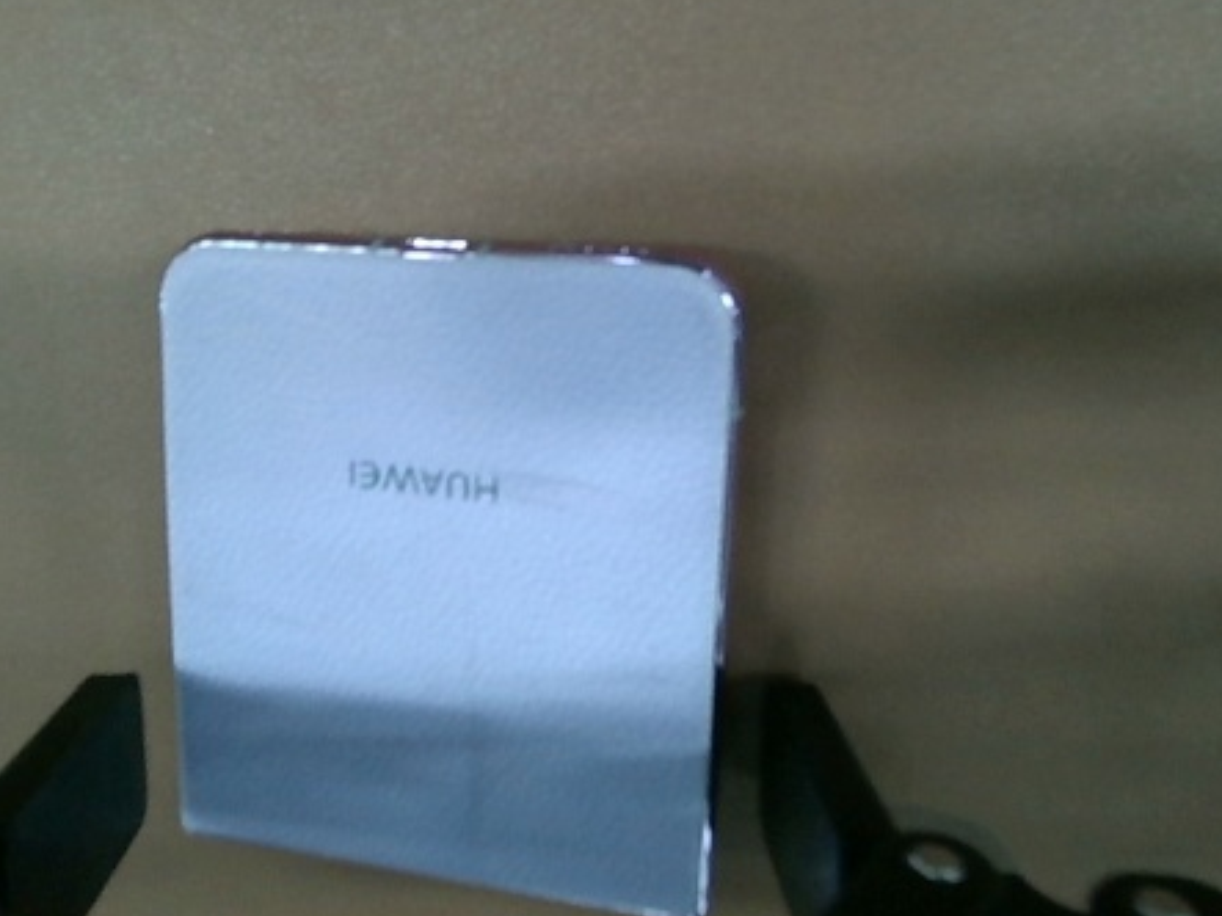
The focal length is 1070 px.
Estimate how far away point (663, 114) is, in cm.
13.8
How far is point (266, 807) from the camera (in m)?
0.15
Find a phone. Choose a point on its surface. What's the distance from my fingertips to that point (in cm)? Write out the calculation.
Where the fingertips would meet: at (463, 710), depth ≈ 16.4 cm
Phone: at (445, 539), depth ≈ 13.5 cm
Ahead = object depth − fingertip depth = 13.5 − 16.4 = -2.9 cm
Right of the fingertips ≈ 0.0 cm
Down from the fingertips ≈ -3.2 cm
Distance = √(ahead² + right² + down²) = √((-2.9)² + 0.0² + (-3.2)²) = 4.3 cm
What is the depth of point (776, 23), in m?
0.13
